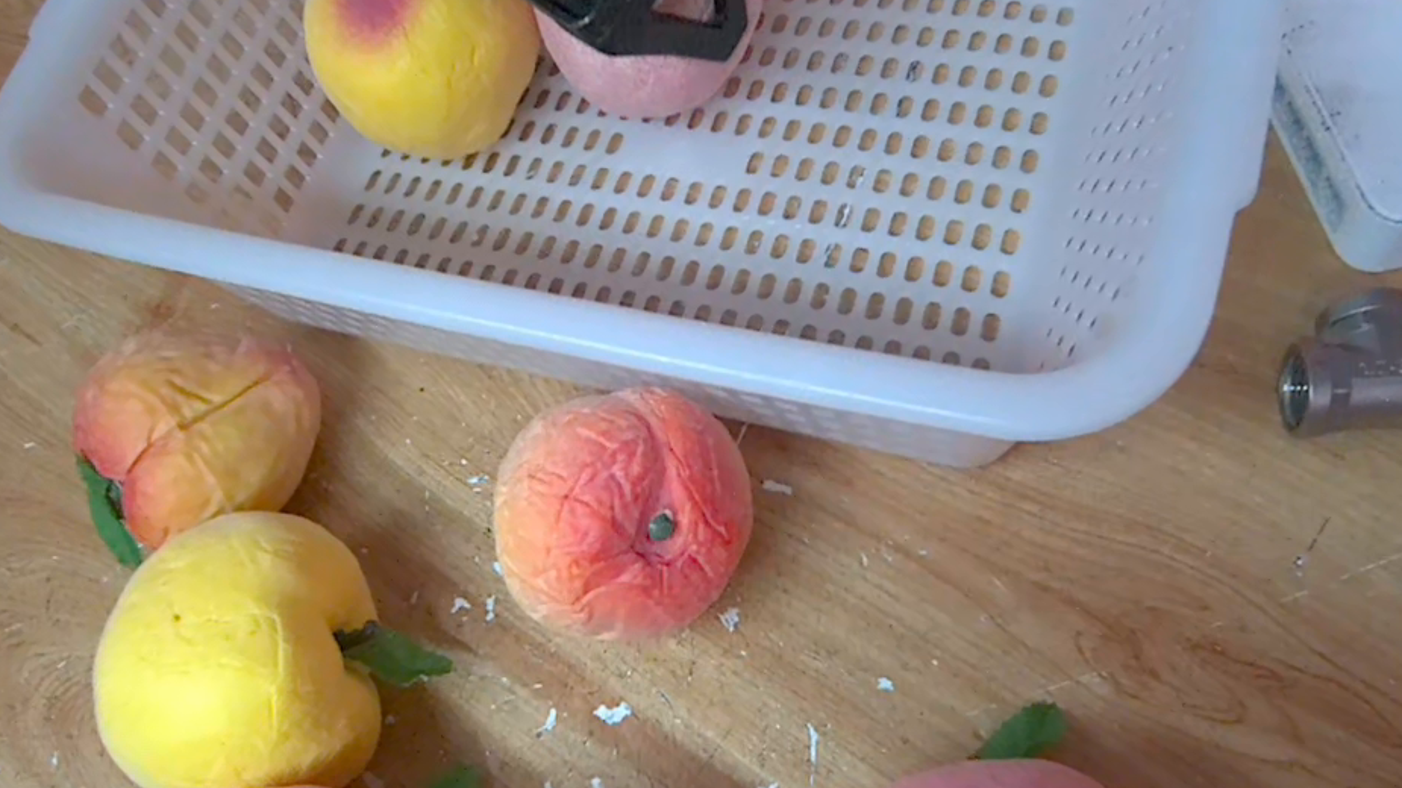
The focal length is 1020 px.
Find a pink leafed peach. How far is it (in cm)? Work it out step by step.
Position in the image: (625, 485)
Opposite edges: (494, 513), (752, 513)
Size in pixels = 752 - 494 = 258 px
Physical size ≈ 7.0 cm
Distance from the camera = focal length * physical size / size in pixels = 1020 * 7.0 / 258 = 27.7 cm
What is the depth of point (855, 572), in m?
0.31
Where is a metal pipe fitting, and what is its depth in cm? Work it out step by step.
Position in the image: (1372, 372)
Opposite edges: (1385, 288), (1389, 426)
Size in pixels = sqrt((1389 - 1385)^2 + (426 - 288)^2) = 138 px
Physical size ≈ 3.7 cm
Distance from the camera = focal length * physical size / size in pixels = 1020 * 3.7 / 138 = 27.3 cm
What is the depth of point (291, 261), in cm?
26.3
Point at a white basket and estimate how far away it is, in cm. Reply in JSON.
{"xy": [908, 250], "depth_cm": 34.6}
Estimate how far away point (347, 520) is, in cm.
35.7
